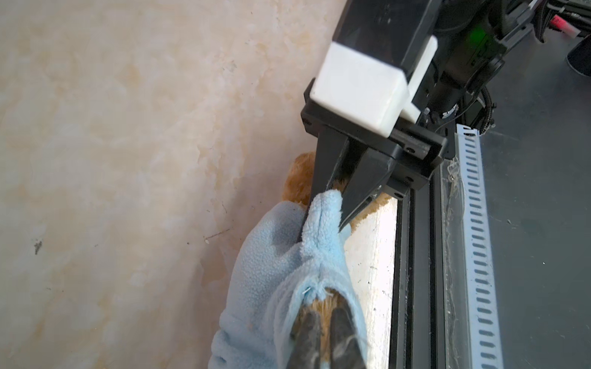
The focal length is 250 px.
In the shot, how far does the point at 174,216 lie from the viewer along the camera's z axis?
333mm

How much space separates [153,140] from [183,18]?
0.242 metres

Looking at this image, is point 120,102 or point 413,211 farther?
point 120,102

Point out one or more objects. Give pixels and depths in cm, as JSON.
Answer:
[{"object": "shirt", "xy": [270, 280], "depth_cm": 15.6}]

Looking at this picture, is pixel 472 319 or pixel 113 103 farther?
pixel 113 103

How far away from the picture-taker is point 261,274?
161 millimetres

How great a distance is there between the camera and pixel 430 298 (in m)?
0.300

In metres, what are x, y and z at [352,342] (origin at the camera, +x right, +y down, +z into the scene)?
(0.017, 0.043, 0.073)

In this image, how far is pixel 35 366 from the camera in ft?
0.900

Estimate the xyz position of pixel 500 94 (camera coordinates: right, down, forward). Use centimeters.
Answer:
(37.8, -15.4, 42.3)

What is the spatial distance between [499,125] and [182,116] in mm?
514

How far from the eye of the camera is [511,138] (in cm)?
38.7

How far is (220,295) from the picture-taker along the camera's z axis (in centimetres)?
29.7

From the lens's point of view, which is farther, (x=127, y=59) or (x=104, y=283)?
(x=127, y=59)

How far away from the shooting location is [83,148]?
1.203 ft

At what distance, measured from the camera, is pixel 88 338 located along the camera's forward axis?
0.283 metres

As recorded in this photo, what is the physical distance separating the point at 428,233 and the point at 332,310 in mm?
297

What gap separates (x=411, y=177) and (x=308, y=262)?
0.097 metres
